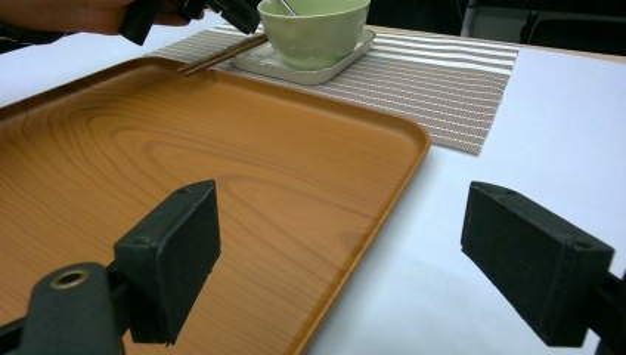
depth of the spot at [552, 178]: 21.6 cm.
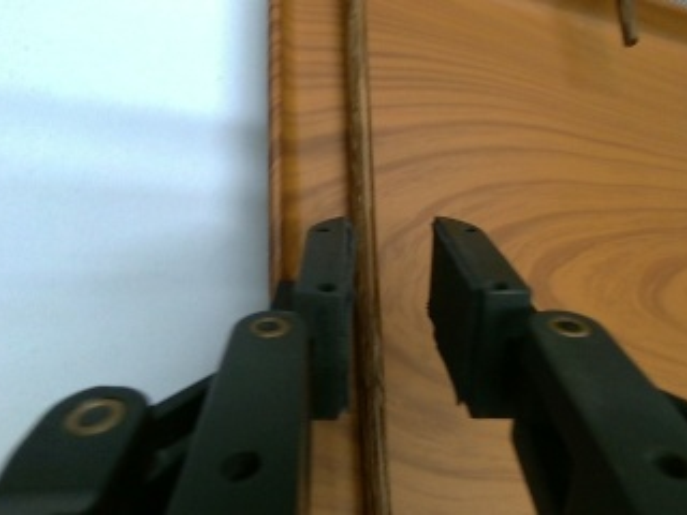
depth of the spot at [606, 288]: 14.6 cm.
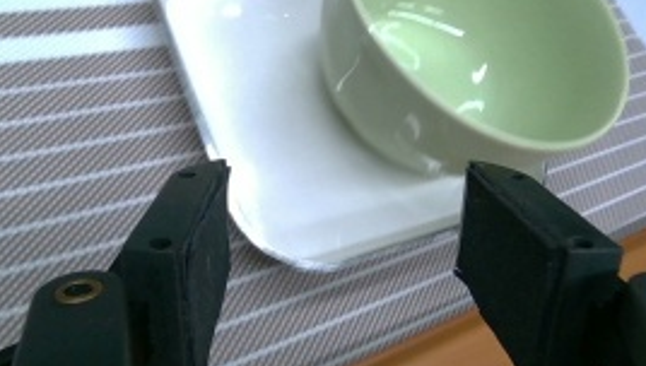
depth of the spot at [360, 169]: 21.6 cm.
